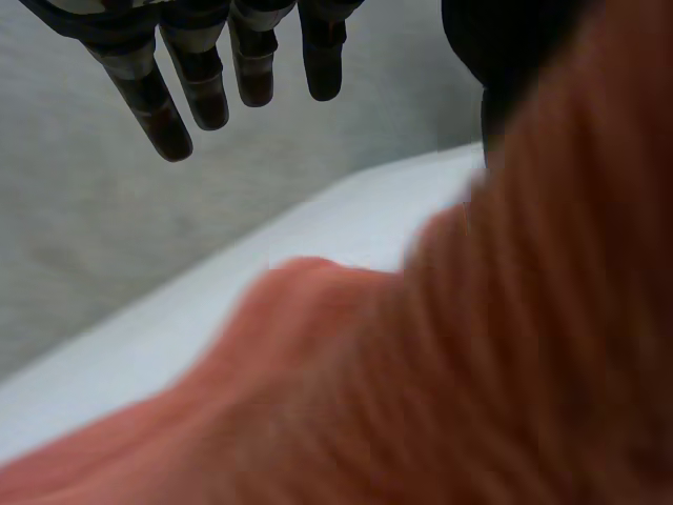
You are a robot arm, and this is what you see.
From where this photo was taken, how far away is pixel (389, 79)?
around 110.3 cm
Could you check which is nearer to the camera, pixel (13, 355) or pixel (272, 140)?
pixel (13, 355)
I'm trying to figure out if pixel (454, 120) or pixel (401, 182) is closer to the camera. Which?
pixel (401, 182)
